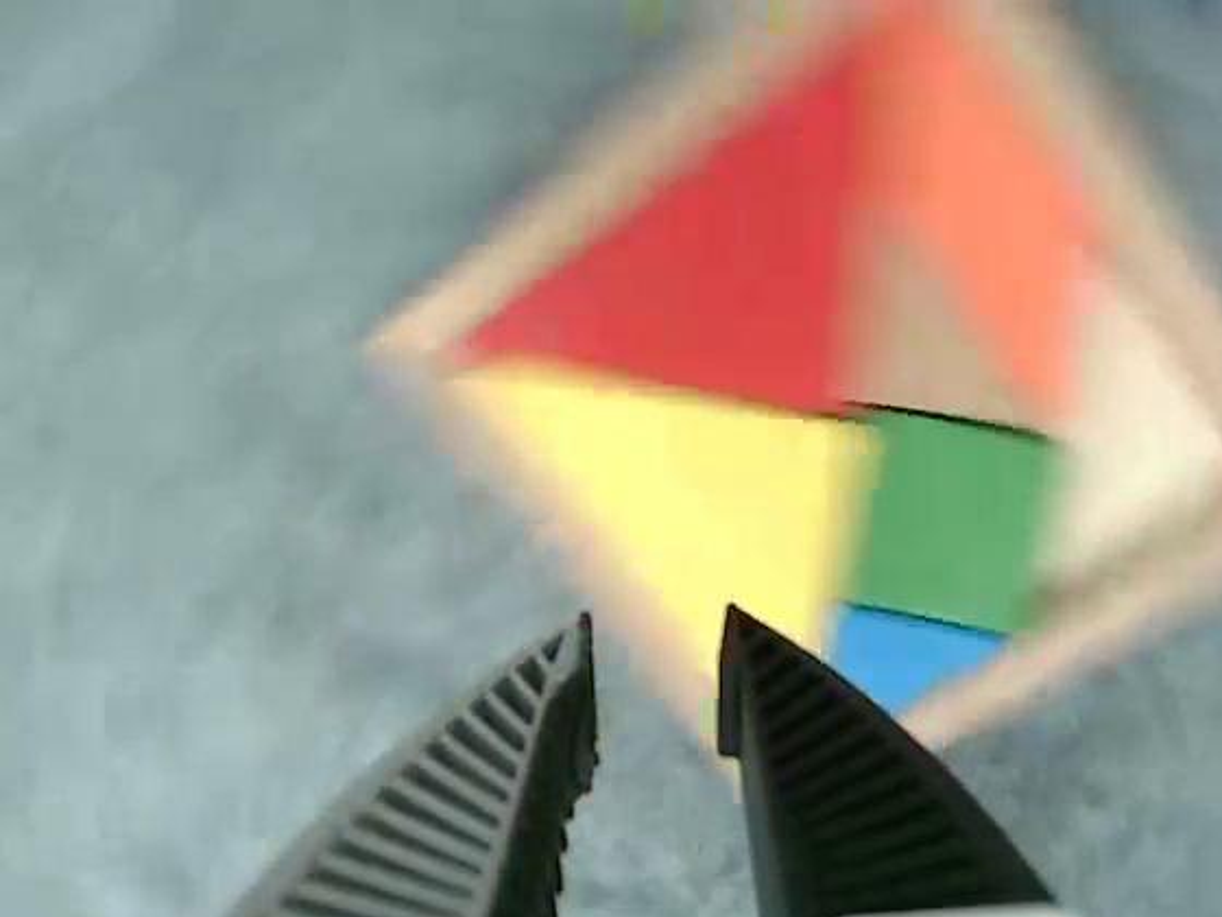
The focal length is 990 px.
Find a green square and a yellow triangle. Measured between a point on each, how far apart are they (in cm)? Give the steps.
Green square: at (956, 501), depth: about 16.3 cm
Yellow triangle: at (714, 501), depth: about 16.5 cm
Gap across the image: about 4.0 cm
Depth gap = 16.5 - 16.3 = 0.2 cm
Distance = sqrt(gap across the image^2 + depth gap^2) = sqrt(4.0^2 + 0.2^2) = 4.0 cm
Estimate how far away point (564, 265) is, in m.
0.156
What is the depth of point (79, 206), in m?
0.166
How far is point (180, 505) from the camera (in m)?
0.179
